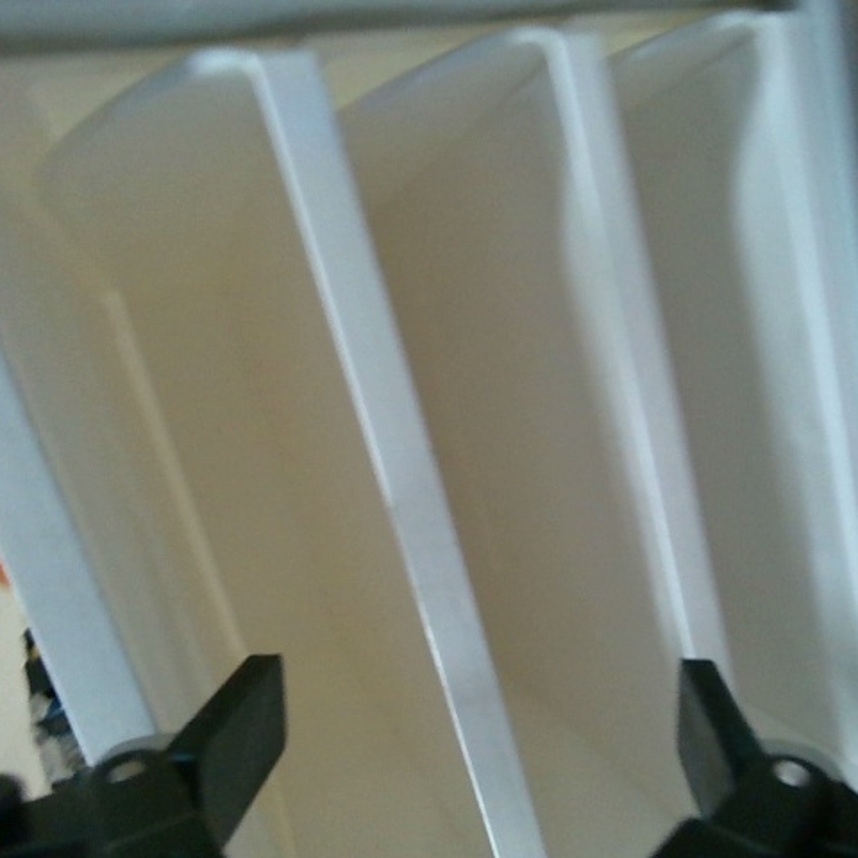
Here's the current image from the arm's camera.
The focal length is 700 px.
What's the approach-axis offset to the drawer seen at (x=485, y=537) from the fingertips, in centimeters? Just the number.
14.4
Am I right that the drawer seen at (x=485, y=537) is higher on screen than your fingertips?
yes
